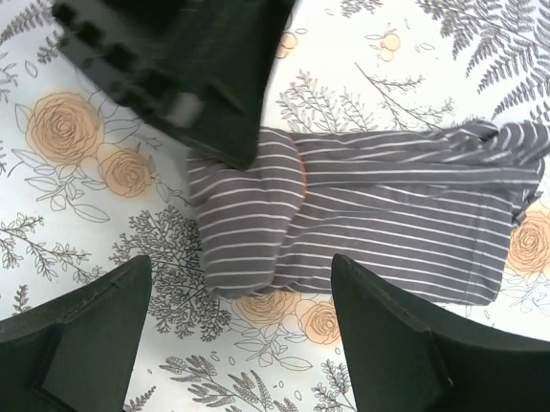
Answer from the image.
how far left-right is the striped cloth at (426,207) relative to the hand
No need to be exact. Spell it out.
Right: eleven centimetres.
How far past the fingertips, in the pointing direction, is the striped cloth? No need to be exact. Spell it out.
Seven centimetres.
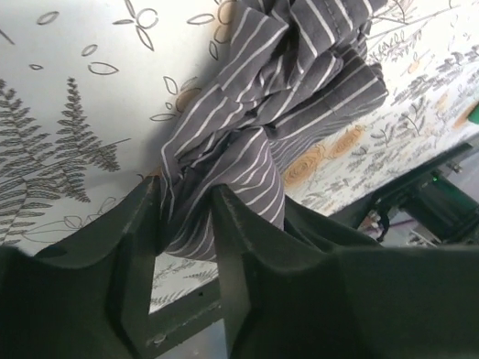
how far left-right is the striped cloth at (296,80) relative to the hand
No need to be exact. Spell it out.
Right: four centimetres.
How far past the fingertips, in the pointing direction, is the striped cloth? No need to be exact. Spell it out.
One centimetre.
